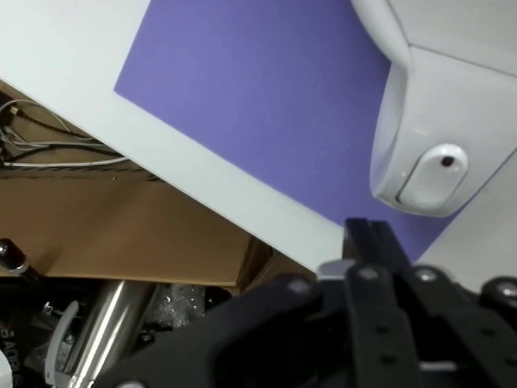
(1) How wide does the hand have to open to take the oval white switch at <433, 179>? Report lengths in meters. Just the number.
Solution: 0.016
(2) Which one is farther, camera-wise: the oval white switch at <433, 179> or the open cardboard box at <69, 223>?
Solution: open cardboard box
